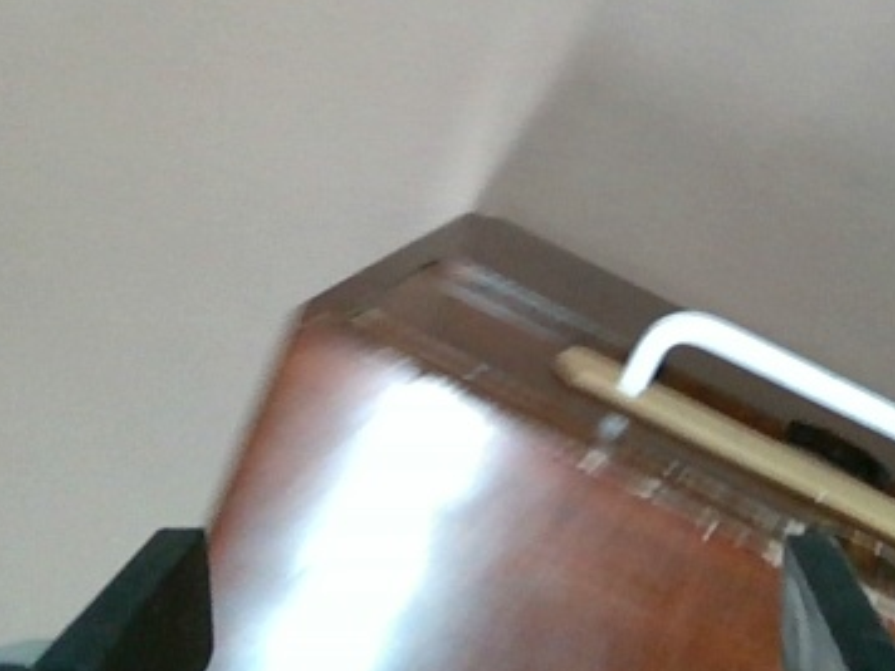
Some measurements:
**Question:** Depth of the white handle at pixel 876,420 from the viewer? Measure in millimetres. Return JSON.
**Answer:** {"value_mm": 299}

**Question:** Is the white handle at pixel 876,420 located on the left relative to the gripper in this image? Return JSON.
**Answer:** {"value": false}

